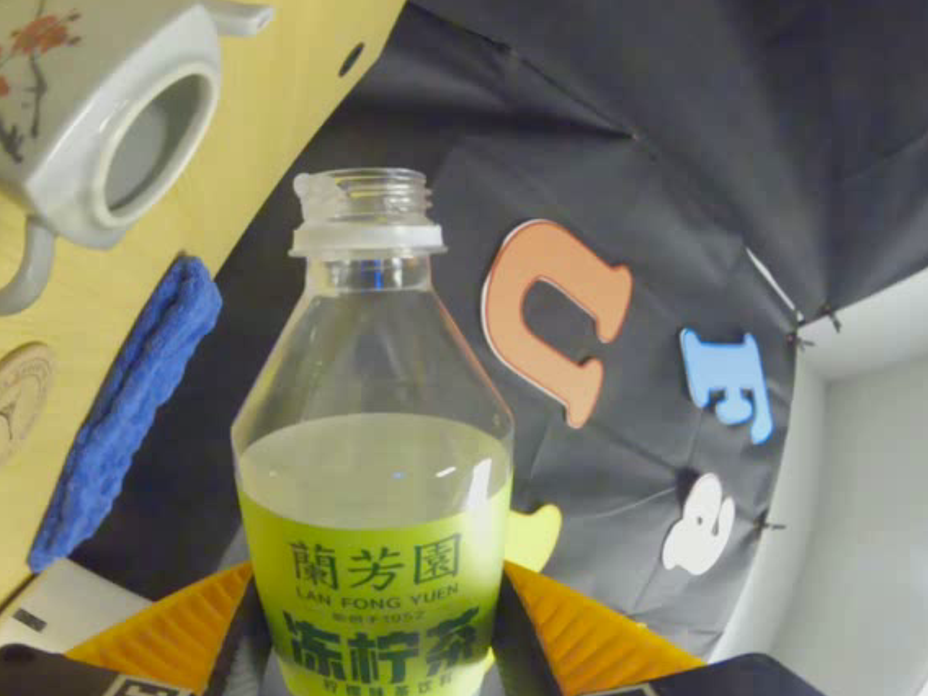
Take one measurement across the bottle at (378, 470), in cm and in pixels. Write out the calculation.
Real size ≈ 5.7 cm
Edge pixels: (237, 470), (510, 470)
Apparent size = 510 − 237 = 273 px
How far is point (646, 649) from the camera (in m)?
0.08
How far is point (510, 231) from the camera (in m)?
0.87
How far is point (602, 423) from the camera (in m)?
0.87
